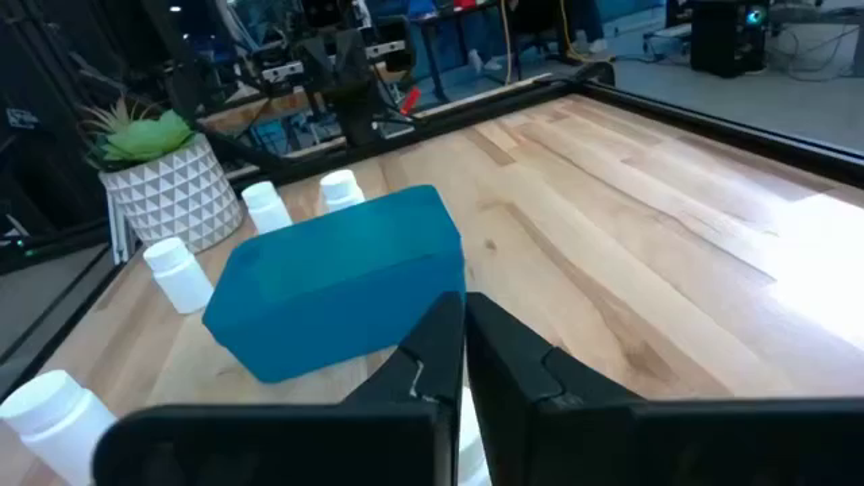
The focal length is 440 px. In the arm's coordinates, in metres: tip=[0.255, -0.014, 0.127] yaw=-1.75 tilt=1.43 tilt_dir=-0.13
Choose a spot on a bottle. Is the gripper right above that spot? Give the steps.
Bottle: pixel (58, 416)
Where the gripper would land: below the image
Error right in the image ≈ -0.268 m
Error up in the image ≈ 0.091 m
Image right, in the arm's axes = (cos(yaw), sin(yaw)) = (cos(-1.75), sin(-1.75)) = (-0.178, -0.984)
Image up, in the arm's axes = (-sin(yaw), cos(yaw)) = (0.984, -0.178)
Move = error right · image right + error up · image up = -0.268 · (-0.178, -0.984) + 0.091 · (0.984, -0.178) = (0.137, 0.248) m
Goal = tip + move = (0.255, -0.014) + (0.137, 0.248) = (0.392, 0.234) m
Length of the move = √(0.137² + 0.248²) = 0.283 m
Lined up (within 0.02 m)? 0.283 ≥ 0.02, so no
